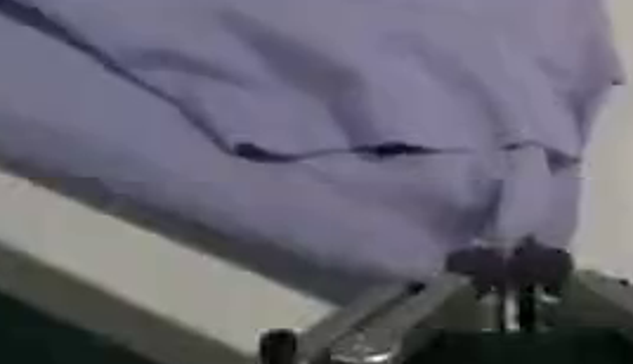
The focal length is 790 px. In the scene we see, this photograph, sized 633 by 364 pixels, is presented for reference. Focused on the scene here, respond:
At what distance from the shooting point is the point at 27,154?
0.910 ft

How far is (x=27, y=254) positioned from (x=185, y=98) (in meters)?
0.075

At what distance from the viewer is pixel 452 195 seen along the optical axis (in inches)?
10.50

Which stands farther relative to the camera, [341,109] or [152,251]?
[341,109]

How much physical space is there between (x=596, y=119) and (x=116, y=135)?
196 mm

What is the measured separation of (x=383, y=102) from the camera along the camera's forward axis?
11.41 inches

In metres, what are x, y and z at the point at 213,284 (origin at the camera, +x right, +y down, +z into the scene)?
(-0.029, 0.030, 0.251)

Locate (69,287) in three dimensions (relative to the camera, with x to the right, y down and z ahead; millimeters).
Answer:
(-70, 30, 254)

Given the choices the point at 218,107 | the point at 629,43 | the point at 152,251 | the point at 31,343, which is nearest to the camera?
the point at 152,251

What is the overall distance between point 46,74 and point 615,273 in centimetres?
21.4

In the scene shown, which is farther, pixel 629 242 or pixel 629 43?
pixel 629 43

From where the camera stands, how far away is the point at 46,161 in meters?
0.276

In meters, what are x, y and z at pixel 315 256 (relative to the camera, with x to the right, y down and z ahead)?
(0.001, 0.023, 0.258)

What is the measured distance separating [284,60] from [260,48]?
0.037 ft

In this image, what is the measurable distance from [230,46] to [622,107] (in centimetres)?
17.7

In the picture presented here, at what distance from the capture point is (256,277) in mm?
254

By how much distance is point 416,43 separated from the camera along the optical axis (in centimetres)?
31.9

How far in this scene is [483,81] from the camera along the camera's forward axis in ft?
0.995

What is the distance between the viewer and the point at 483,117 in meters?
0.298

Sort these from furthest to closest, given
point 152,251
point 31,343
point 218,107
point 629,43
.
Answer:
point 31,343, point 629,43, point 218,107, point 152,251

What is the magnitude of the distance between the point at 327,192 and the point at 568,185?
9.0 cm

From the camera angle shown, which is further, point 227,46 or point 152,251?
point 227,46

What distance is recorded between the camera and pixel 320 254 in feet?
0.846
